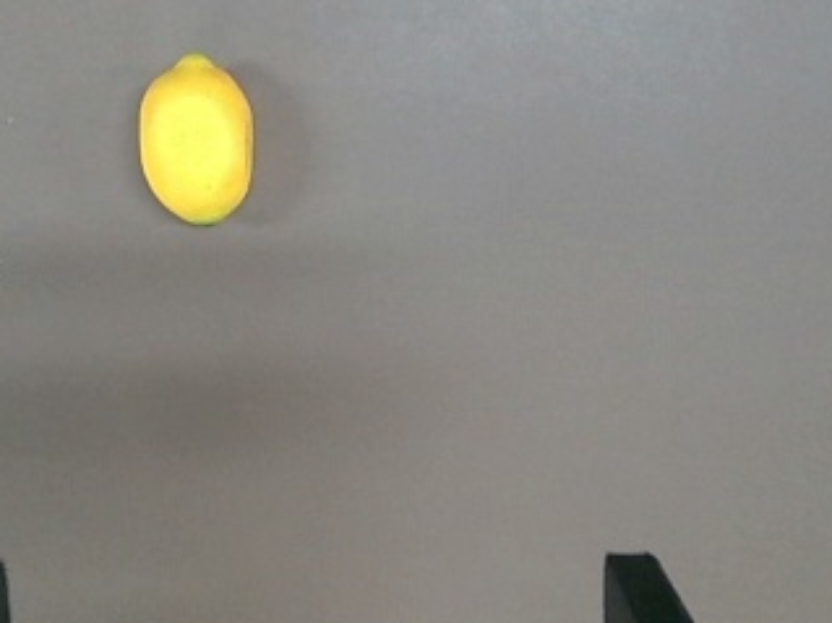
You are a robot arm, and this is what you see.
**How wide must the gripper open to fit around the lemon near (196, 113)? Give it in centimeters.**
approximately 5.8 centimeters

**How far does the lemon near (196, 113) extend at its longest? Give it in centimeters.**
approximately 9.0 centimeters

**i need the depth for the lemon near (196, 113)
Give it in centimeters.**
approximately 52.0 centimeters

